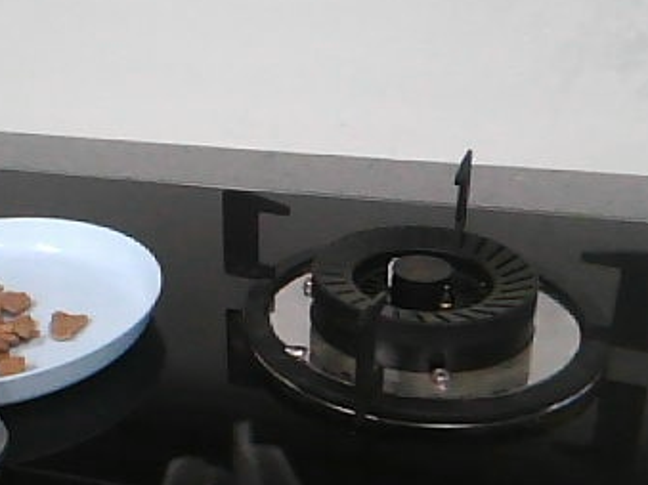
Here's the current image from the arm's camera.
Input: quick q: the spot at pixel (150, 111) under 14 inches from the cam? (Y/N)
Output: N
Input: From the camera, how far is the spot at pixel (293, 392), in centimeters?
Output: Close to 41.9 centimeters.
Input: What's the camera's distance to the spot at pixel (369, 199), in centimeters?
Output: Depth: 66.2 centimeters.
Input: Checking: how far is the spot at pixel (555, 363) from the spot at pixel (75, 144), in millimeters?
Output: My estimate is 469 millimeters.
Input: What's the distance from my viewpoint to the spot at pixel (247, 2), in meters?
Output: Roughly 0.713 meters.
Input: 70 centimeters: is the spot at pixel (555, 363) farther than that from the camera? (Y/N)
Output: N
